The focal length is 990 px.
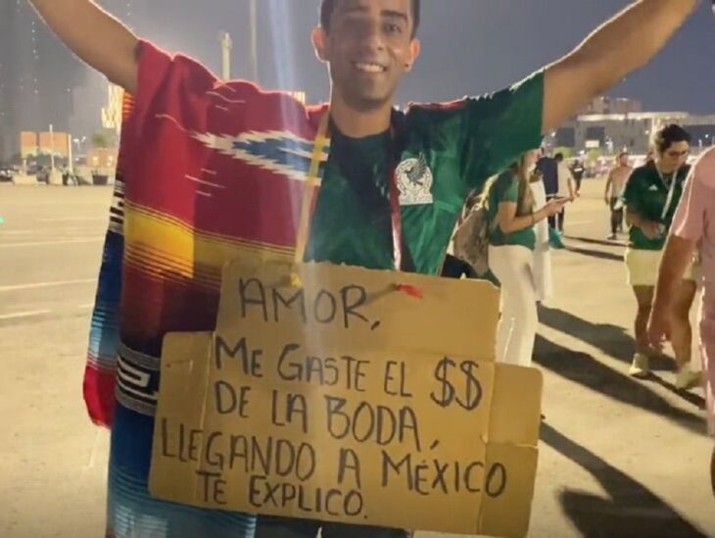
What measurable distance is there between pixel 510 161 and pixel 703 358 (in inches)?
69.7

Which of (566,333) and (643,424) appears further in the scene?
(566,333)

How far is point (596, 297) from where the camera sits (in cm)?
1062

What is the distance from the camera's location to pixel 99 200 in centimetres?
3306

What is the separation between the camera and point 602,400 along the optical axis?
20.4 ft

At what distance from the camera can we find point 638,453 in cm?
513

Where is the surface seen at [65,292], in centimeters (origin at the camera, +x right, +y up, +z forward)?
(-306, -25, 1038)

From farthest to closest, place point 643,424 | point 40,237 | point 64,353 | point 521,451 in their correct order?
point 40,237 → point 64,353 → point 643,424 → point 521,451

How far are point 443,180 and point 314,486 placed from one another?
606mm

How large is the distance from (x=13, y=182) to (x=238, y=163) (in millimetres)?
59303

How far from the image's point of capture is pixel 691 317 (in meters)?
9.22

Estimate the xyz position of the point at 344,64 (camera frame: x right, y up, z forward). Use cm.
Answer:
(-2, 37, 181)

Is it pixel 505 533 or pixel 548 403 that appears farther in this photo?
pixel 548 403

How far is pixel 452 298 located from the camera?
1.73 metres

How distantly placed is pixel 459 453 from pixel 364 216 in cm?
46

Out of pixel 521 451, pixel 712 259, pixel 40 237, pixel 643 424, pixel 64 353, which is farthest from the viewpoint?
pixel 40 237

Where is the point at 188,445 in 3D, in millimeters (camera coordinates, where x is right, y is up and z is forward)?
(-303, -316, 1780)

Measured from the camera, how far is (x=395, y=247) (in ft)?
5.93

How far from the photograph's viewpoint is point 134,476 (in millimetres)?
1833

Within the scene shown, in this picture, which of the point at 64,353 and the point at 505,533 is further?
the point at 64,353

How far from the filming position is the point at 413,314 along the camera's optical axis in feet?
5.69

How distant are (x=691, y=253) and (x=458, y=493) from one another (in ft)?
6.55

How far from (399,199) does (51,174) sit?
62954mm
